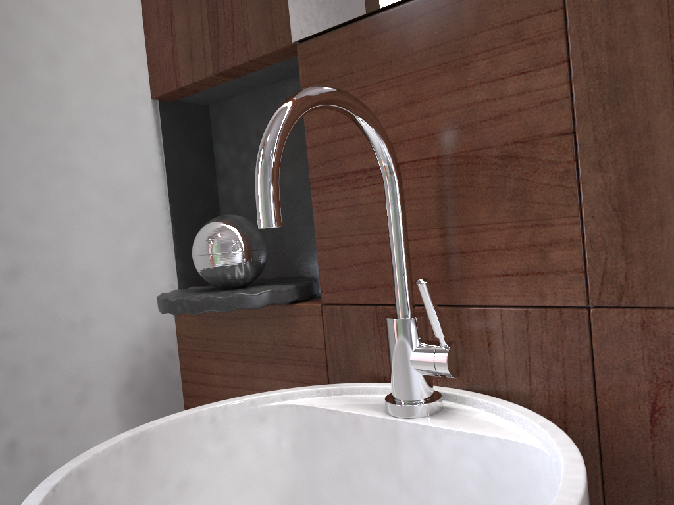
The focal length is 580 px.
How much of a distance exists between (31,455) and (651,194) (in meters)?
0.77

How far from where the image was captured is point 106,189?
845 mm

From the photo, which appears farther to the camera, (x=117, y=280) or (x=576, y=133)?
(x=117, y=280)

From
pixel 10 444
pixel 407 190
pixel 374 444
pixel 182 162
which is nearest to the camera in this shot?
pixel 374 444

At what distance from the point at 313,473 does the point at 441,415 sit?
170 millimetres

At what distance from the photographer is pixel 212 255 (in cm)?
75

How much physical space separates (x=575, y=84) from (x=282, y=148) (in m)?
0.26

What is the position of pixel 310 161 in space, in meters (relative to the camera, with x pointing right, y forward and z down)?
(-0.03, 0.71, -0.11)

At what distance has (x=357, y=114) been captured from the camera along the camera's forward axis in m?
0.53

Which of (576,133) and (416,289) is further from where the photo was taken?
(416,289)

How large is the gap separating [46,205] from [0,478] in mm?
348

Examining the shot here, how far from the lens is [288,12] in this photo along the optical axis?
2.32ft

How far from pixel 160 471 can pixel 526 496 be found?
1.14 ft

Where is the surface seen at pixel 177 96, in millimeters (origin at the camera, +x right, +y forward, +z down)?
(-249, 909, -242)

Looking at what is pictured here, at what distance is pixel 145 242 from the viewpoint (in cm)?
89

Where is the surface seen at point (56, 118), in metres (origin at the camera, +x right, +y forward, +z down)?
(-0.38, 0.79, -0.18)

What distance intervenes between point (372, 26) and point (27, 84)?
0.47 m

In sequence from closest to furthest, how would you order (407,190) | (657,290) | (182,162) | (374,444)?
1. (657,290)
2. (374,444)
3. (407,190)
4. (182,162)

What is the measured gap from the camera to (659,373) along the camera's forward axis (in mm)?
481

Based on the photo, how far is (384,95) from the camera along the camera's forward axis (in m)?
0.63

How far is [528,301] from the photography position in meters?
0.55

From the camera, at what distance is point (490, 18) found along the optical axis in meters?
0.55

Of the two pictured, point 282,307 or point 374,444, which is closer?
point 374,444
